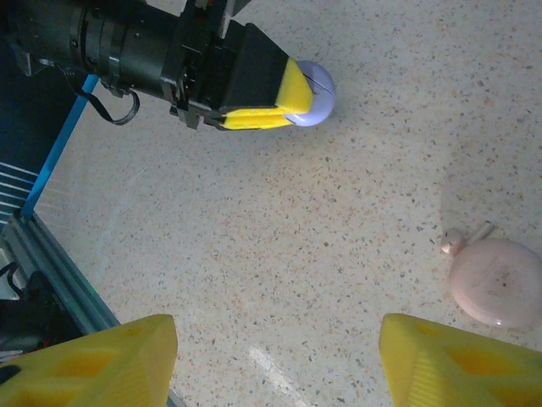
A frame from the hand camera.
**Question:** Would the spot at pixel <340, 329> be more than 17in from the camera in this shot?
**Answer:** no

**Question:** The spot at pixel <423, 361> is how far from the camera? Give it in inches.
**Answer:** approximately 2.7in

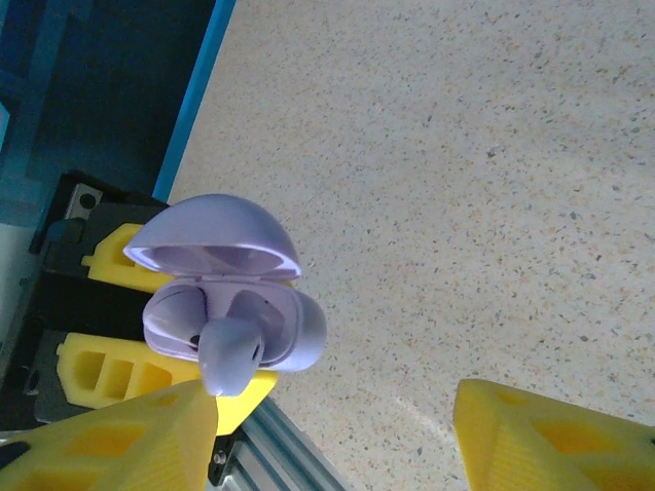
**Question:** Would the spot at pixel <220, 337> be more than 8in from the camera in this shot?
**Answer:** no

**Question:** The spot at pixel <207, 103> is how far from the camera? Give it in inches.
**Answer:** approximately 23.1in

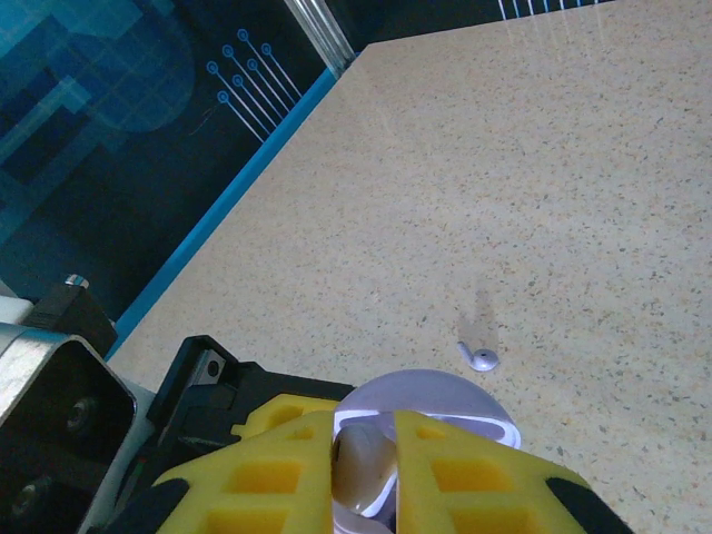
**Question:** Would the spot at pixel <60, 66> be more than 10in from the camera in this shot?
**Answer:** yes

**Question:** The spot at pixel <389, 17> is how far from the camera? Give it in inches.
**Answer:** approximately 25.9in

